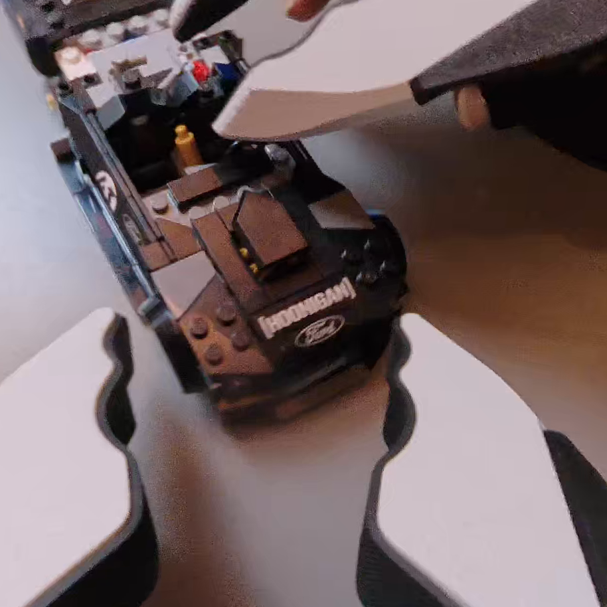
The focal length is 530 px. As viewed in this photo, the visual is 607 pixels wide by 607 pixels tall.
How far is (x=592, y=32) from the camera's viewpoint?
0.386 feet

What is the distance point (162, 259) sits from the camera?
0.145 m

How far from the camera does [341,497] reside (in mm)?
153

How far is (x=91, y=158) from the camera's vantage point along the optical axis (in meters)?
0.159

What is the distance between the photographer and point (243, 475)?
0.494 ft

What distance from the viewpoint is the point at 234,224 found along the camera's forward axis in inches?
5.80

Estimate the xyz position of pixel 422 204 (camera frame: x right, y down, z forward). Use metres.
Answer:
(0.042, -0.034, 0.203)

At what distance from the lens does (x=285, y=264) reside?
0.476 ft

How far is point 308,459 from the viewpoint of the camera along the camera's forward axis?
156 millimetres

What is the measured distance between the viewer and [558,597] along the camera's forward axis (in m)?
0.064

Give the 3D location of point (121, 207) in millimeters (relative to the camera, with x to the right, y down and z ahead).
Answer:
(-53, -26, 152)
